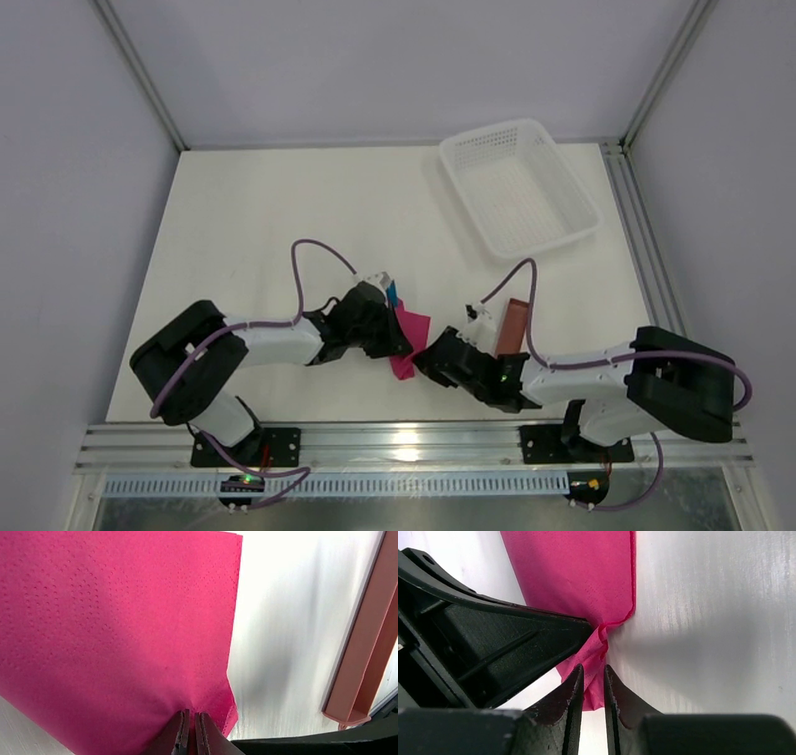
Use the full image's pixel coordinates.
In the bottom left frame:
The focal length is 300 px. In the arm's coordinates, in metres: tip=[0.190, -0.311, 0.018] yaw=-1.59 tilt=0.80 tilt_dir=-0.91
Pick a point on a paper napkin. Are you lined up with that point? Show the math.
Paper napkin: at (97, 630)
Where the gripper would land, going straight down: (190, 721)
Error right in the image ≈ -0.043 m
Error up in the image ≈ 0.052 m
Image right, in the arm's axes = (cos(yaw), sin(yaw)) = (cos(-1.59), sin(-1.59)) = (-0.019, -1.000)
Image up, in the arm's axes = (-sin(yaw), cos(yaw)) = (1.000, -0.019)
Move = error right × image right + error up × image up = -0.043 × (-0.019, -1.000) + 0.052 × (1.000, -0.019) = (0.053, 0.042) m
Target = tip + move = (0.190, -0.311) + (0.053, 0.042) = (0.243, -0.269) m
Length of the move = √(0.053² + 0.042²) = 0.068 m
Lined up (within 0.02 m)? 0.068 ≥ 0.02, so no
